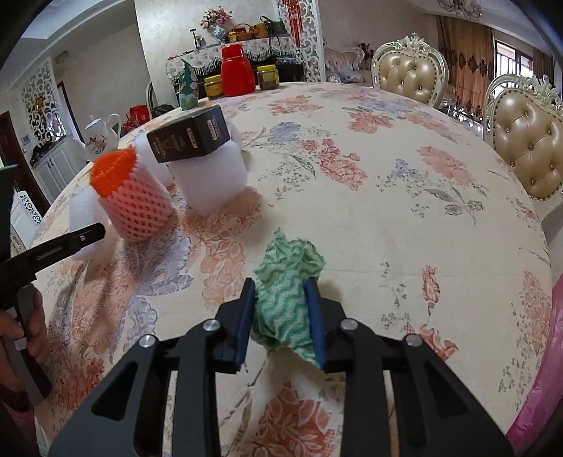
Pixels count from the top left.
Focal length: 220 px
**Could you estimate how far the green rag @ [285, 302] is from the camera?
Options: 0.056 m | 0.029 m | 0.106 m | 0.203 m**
0.106 m

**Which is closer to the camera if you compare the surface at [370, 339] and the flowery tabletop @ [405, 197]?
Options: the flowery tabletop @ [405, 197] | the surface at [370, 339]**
the surface at [370, 339]

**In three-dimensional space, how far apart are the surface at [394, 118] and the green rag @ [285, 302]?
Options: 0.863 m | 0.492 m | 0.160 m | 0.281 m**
0.492 m

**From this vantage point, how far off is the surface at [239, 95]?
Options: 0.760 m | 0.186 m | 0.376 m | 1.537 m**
0.760 m

